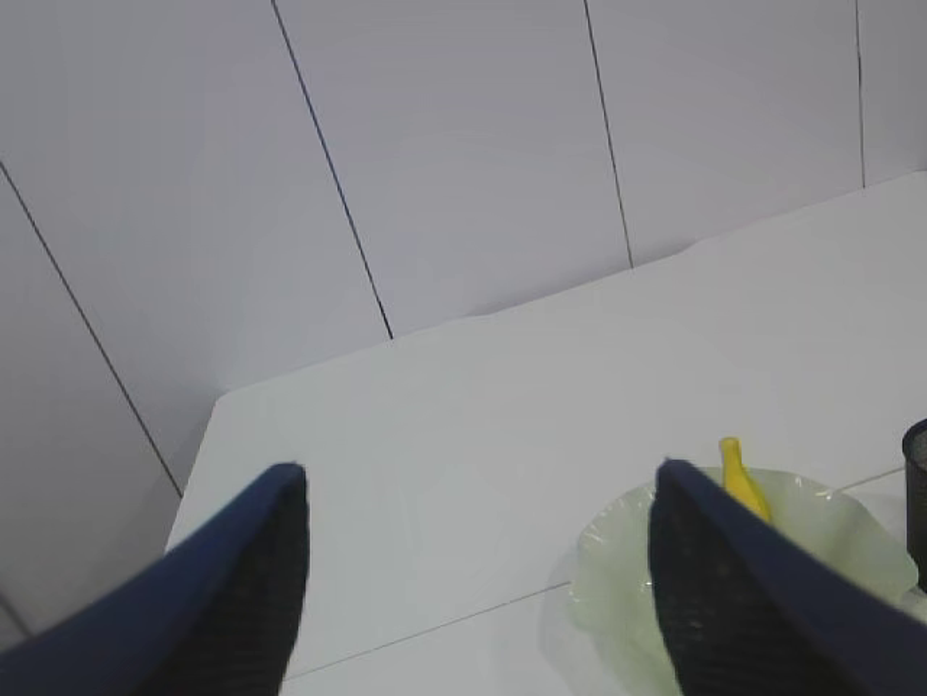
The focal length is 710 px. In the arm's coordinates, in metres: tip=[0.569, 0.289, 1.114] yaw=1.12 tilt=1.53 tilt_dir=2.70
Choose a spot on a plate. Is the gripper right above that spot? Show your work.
Plate: at (623, 579)
Where the gripper would land: below the picture
Offset right in the picture ≈ 0.046 m
Offset up in the picture ≈ 0.308 m
Picture right, in the arm's axes = (cos(yaw), sin(yaw)) = (cos(1.12), sin(1.12)) = (0.436, 0.900)
Picture up, in the arm's axes = (-sin(yaw), cos(yaw)) = (-0.900, 0.436)
Move = offset right × picture right + offset up × picture up = 0.046 × (0.436, 0.900) + 0.308 × (-0.900, 0.436) = (-0.257, 0.176) m
Target = tip + move = (0.569, 0.289) + (-0.257, 0.176) = (0.312, 0.465) m
Distance to move = √((-0.257)² + 0.176²) = 0.311 m
Lined up (within 0.02 m)? 0.311 ≥ 0.02, so no
